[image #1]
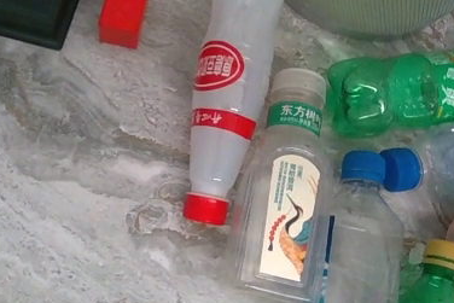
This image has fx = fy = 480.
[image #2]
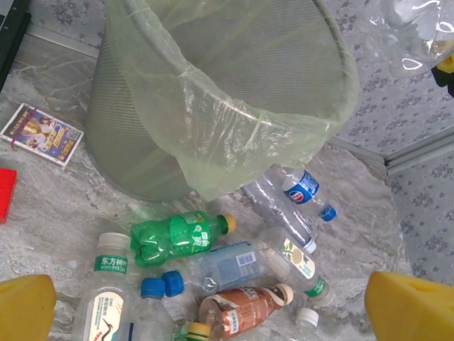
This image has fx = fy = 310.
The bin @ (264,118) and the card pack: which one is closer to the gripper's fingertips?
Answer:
bin
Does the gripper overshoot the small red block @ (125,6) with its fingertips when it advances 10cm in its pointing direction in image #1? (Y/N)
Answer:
N.
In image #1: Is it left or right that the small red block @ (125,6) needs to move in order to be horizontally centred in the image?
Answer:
right
